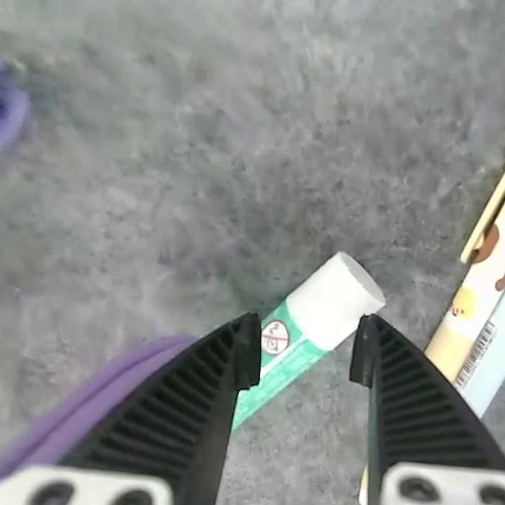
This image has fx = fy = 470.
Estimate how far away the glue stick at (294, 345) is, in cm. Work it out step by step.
Real size ≈ 1.9 cm
Edge pixels: (268, 315), (312, 365)
Size in pixels = √((312 - 268)² + (365 - 315)²) = 67 px
Distance from the camera = focal length × real size / size in pixels = 470 × 1.9 / 67 = 13.3 cm
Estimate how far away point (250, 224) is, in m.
0.144
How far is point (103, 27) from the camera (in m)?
0.138
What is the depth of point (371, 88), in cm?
13.2
